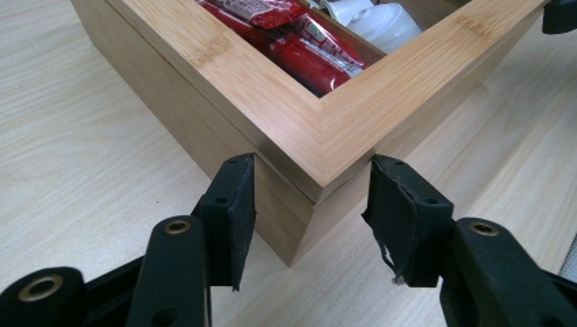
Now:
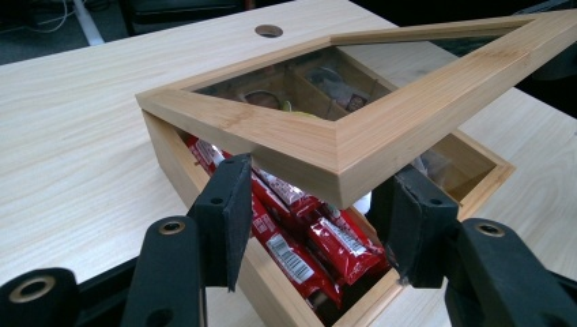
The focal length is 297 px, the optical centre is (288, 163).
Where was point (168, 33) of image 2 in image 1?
out of view
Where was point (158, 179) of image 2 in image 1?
[91, 57]
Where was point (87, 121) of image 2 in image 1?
out of view
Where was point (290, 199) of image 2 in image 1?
[252, 13]
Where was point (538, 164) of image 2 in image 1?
hidden
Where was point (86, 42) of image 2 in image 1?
out of view
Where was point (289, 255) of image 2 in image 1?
hidden
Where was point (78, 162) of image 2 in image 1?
out of view
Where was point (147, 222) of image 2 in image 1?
[76, 104]
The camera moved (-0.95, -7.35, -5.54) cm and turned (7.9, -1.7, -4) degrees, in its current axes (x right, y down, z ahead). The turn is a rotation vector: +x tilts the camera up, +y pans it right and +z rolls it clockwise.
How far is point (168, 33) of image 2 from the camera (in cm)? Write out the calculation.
Match in image 1: out of view, so can't triangulate
Depth ≈ 47.7 cm
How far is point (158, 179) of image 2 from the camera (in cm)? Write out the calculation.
Match in image 1: (91, 57)
Lens distortion: small
Corrected for the turn = (91, 57) rotated by (-7.9, 1.7, 4) degrees = (117, 91)
Parallax in y = 91 - 179 = -88 px
Pixels from centre = 91 - 163 = -72 px
Depth = (focal length * move down - pixels from centre * move ahead) / parallax = (297 * (-7.35) - (-72) * (-5.54)) / (-88) = (-2182.95 - 398.88) / (-88) = -2581.83 / (-88) = 29.3 cm
